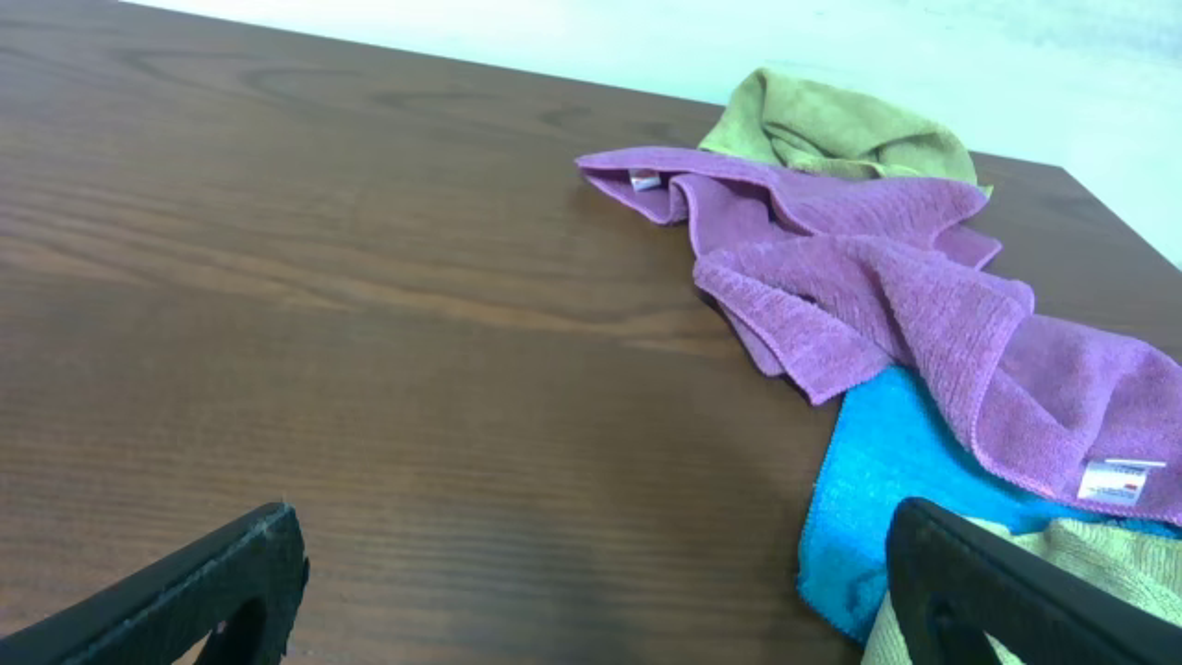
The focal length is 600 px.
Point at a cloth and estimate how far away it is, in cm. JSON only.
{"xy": [798, 122], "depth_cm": 48.0}
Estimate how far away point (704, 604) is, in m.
0.234
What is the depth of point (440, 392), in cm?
28.5
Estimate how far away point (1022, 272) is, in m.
0.460
